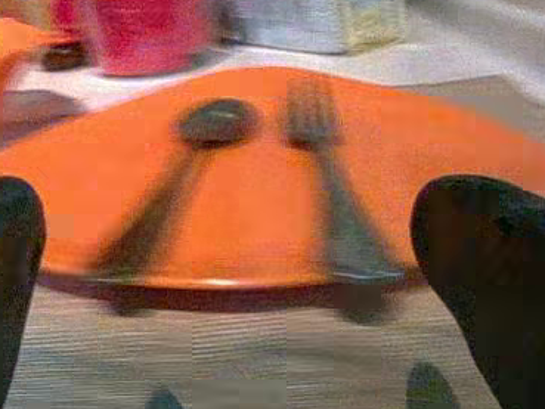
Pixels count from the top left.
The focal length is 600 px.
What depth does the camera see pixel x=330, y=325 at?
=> Estimated at 17.5 cm.
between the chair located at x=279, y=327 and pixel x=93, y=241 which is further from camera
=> I can't find the chair in this picture.
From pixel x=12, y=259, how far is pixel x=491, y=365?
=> Roughly 7.1 cm in a straight line.
